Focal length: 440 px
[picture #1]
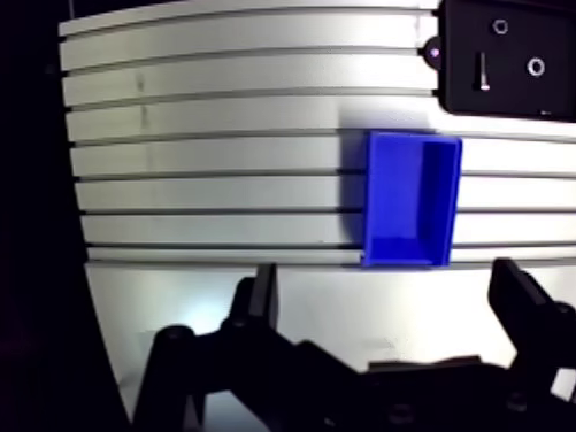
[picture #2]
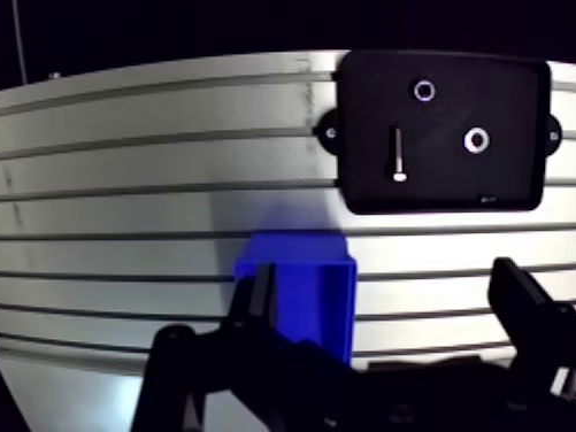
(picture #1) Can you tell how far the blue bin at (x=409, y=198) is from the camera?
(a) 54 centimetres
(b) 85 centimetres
a
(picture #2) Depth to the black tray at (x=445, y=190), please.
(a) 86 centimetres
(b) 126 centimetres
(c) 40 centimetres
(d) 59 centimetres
c
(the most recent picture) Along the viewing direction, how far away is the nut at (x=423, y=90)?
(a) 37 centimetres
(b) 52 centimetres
a
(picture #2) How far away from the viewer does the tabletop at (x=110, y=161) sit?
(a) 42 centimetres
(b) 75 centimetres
a
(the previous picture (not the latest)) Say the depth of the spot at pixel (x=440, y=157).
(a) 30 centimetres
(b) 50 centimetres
b
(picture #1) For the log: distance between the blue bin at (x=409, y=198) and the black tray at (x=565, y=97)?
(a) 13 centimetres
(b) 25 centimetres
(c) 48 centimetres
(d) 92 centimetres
b
